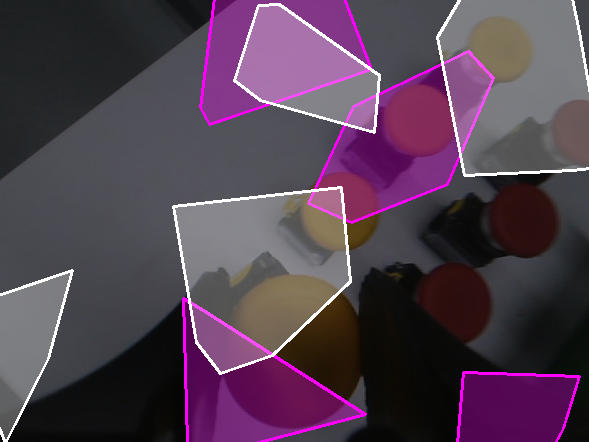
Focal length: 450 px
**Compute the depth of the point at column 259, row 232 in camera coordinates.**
Approx. 27.9 cm

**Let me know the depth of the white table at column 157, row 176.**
Approx. 27.4 cm

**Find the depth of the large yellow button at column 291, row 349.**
Approx. 11.4 cm

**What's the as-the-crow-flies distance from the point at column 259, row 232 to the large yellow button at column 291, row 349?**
Approx. 16.7 cm

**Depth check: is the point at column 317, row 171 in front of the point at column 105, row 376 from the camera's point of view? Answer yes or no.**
No

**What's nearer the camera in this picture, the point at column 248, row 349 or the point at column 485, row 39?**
The point at column 248, row 349

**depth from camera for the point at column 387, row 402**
Approx. 10.0 cm

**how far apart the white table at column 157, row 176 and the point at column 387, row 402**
Approx. 21.1 cm

